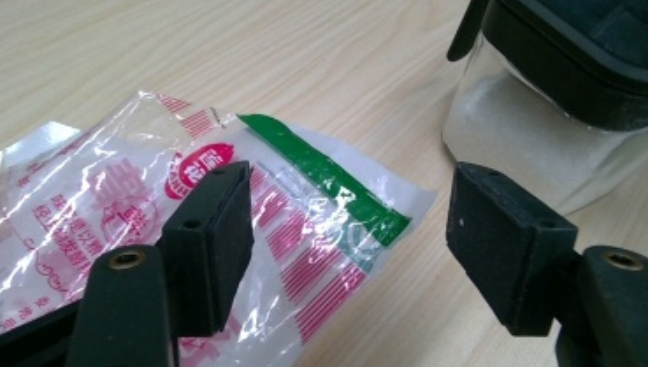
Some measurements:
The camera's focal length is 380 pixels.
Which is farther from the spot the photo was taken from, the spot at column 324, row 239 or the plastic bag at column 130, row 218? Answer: plastic bag at column 130, row 218
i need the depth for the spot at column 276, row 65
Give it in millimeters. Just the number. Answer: 247
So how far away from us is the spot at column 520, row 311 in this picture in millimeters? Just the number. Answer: 67
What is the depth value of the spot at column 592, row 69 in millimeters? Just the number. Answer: 117
